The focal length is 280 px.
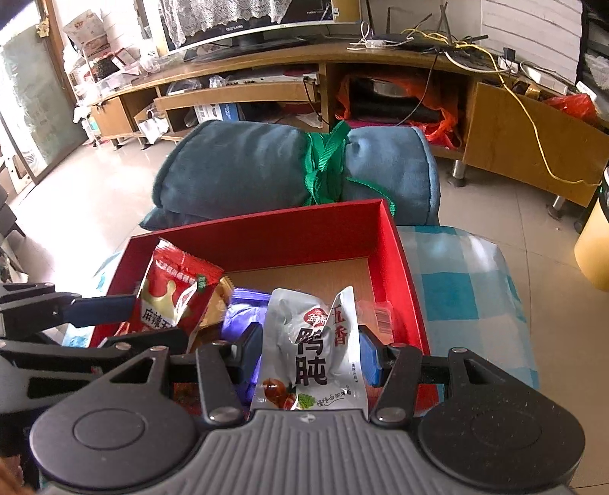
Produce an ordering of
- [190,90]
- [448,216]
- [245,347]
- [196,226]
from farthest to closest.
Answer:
[190,90] → [448,216] → [196,226] → [245,347]

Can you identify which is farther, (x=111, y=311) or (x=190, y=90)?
(x=190, y=90)

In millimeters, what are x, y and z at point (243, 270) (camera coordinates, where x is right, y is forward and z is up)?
(-71, 310, -7)

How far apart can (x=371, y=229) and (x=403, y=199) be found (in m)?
0.064

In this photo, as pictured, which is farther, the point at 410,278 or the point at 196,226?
the point at 196,226

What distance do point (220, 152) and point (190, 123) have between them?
2.977 feet

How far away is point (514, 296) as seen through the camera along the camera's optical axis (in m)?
0.247

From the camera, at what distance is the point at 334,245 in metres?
0.290

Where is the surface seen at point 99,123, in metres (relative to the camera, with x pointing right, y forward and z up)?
(-1.280, 1.235, 0.866)

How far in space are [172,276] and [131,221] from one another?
92.8 centimetres

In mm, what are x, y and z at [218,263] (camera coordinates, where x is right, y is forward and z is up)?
(-98, 305, 1)

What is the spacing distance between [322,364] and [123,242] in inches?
37.27

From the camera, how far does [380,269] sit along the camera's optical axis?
0.914ft

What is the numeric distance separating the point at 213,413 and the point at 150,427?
0.049 ft

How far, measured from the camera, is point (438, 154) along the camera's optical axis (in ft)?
2.307

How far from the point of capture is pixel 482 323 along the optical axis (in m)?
0.232

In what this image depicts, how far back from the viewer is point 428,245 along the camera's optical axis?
0.295m

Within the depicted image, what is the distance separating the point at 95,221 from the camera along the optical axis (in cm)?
96.2

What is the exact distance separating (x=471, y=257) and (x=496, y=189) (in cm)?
69.0

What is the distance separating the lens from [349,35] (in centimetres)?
80.1

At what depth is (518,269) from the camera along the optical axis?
0.580m

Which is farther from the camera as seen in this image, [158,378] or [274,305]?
[274,305]

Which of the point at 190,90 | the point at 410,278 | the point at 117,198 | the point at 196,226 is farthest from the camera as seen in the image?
the point at 117,198
